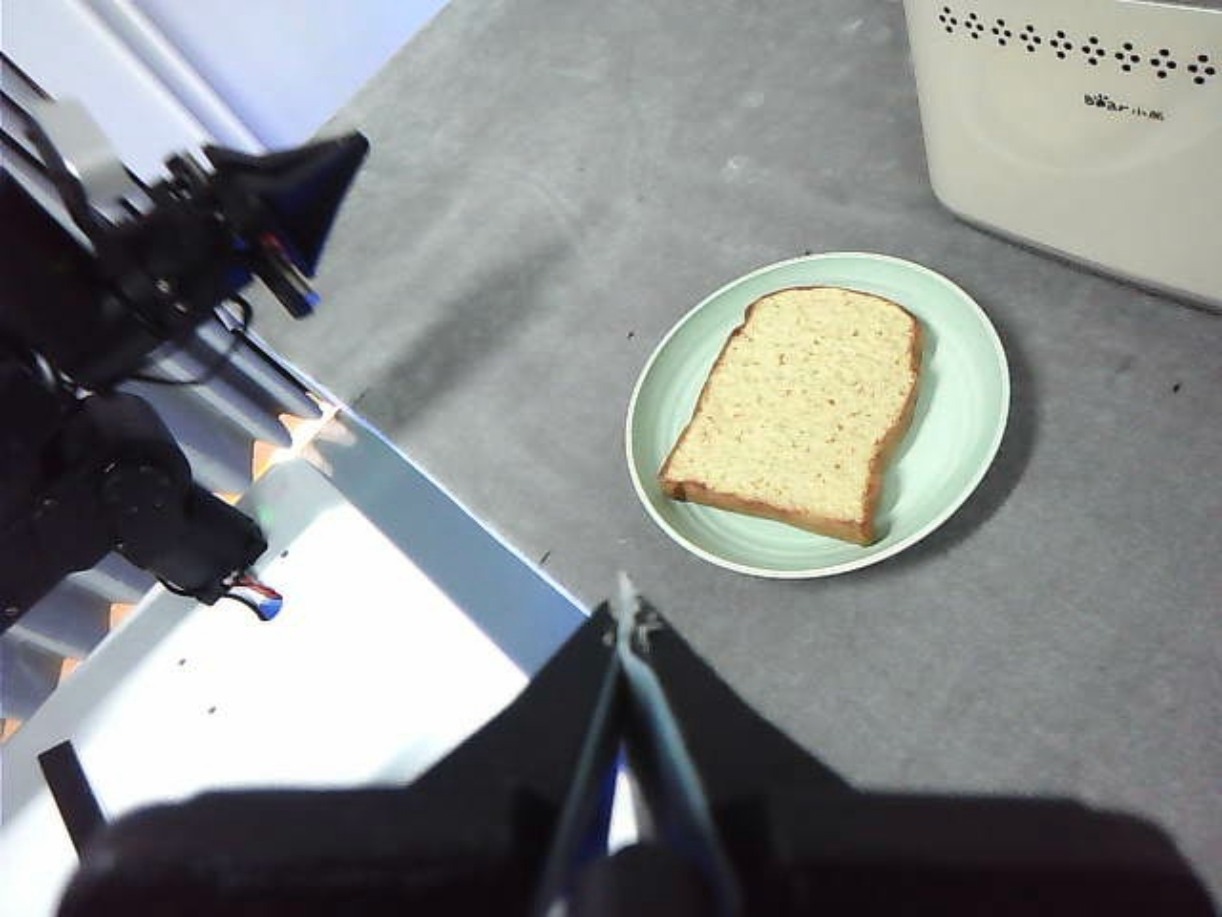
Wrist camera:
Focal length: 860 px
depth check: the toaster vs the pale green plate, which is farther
the pale green plate
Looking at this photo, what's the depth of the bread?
44.1 cm
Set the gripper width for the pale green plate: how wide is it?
19.5 cm
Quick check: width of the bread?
10.9 cm
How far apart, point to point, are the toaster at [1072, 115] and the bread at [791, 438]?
18.6 cm
